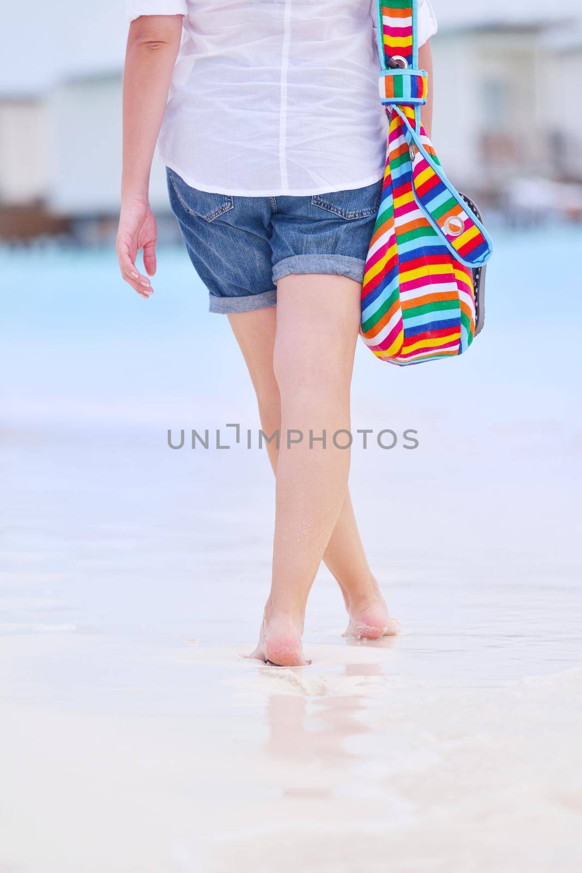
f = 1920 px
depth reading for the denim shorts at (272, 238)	11.5 ft
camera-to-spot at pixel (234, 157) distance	11.3 ft
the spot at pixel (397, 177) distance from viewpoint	11.3 ft
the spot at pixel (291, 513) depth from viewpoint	11.2 ft
